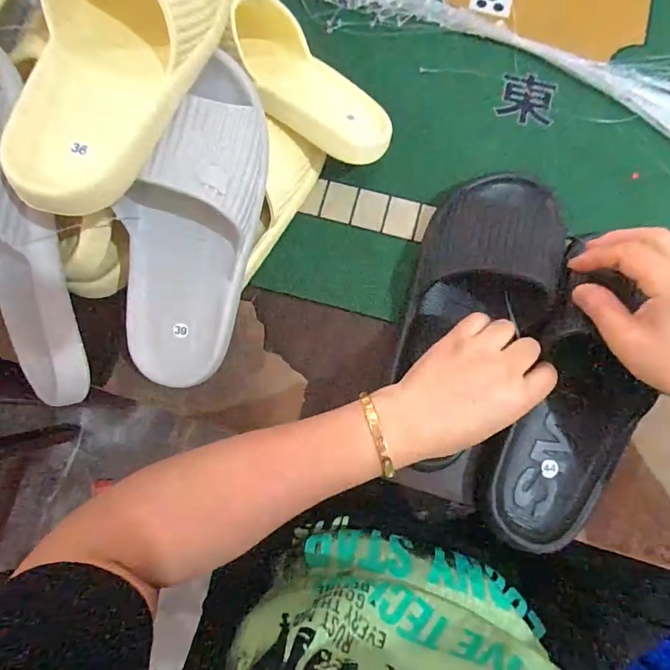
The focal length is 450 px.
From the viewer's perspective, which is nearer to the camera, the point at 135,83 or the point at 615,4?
the point at 135,83

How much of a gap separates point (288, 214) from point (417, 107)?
0.610ft

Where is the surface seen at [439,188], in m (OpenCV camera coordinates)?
(0.105, -0.147, 0.447)

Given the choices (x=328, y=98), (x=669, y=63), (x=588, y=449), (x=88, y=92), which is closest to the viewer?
(x=88, y=92)

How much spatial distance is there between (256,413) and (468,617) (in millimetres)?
232

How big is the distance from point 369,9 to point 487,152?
0.200m

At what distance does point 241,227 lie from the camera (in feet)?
1.123

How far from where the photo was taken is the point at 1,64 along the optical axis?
1.049 feet

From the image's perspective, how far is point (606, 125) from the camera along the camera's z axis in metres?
0.444

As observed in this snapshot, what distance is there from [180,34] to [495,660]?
0.459 meters

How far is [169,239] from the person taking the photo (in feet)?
1.194

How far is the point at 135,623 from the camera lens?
0.263m

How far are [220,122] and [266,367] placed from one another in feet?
0.670

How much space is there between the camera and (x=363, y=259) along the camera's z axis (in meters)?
0.423

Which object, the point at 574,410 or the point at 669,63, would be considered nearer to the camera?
the point at 574,410

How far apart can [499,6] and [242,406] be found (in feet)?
1.649

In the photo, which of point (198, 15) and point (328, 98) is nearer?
point (198, 15)

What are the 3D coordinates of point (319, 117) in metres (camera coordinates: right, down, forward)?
(-0.014, -0.189, 0.387)

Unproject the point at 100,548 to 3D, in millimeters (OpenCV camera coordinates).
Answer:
(-137, 125, 261)

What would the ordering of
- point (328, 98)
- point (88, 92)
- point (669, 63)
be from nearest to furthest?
point (88, 92) → point (328, 98) → point (669, 63)

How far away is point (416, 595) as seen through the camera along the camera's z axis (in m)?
0.340

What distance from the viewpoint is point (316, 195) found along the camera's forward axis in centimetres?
43.7

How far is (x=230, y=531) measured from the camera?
28.5cm
